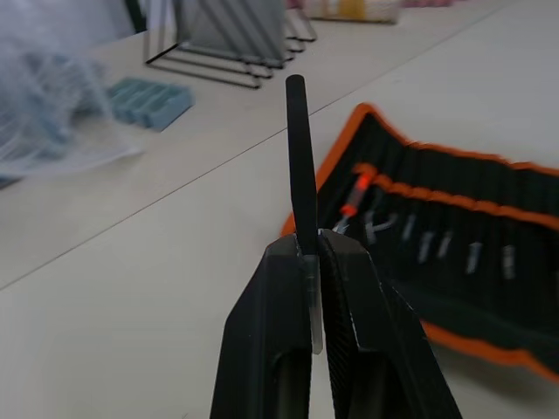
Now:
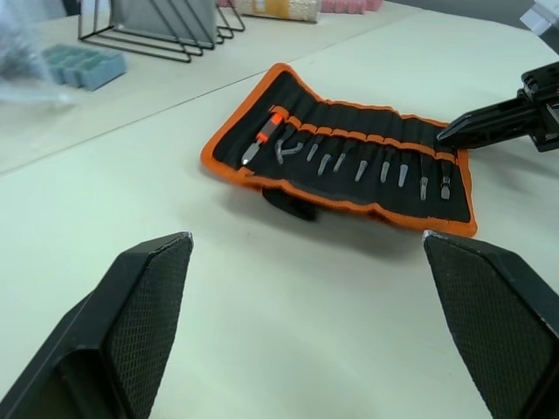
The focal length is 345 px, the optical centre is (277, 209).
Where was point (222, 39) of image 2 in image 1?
[292, 54]
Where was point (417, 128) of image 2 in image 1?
[539, 187]
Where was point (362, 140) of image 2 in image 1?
[469, 208]
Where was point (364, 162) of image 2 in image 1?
[478, 245]
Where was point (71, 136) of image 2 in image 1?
[141, 193]
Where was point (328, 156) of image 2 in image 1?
[430, 235]
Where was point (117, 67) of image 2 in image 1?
[184, 102]
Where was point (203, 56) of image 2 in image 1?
[273, 78]
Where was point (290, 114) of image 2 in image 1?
[378, 172]
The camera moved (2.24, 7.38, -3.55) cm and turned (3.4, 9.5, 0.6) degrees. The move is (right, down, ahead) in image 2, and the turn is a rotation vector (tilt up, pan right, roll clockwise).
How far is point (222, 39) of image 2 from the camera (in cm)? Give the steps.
Same point in image 1: (292, 54)
Lens distortion: small
Corrected for the turn = (292, 54) rotated by (-3.4, -9.5, -0.6) degrees = (233, 77)
Shift in y = 77 - 39 = 38 px
Pixels from centre = 77 - 209 = -132 px
Depth = (focal length × move down - pixels from centre × move ahead) / shift = (345 × 7.38 - (-132) × (-3.55)) / 38 = (2546.1 - 468.6) / 38 = 2077.5 / 38 = 54.7 cm
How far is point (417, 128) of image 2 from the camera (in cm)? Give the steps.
Same point in image 1: (539, 187)
Lens distortion: small
Corrected for the turn = (539, 187) rotated by (-3.4, -9.5, -0.6) degrees = (458, 207)
Shift in y = 207 - 128 = 79 px
Pixels from centre = 207 - 209 = -2 px
Depth = (focal length × move down - pixels from centre × move ahead) / shift = (345 × 7.38 - (-2) × (-3.55)) / 79 = (2546.1 - 7.1) / 79 = 2539 / 79 = 32.1 cm
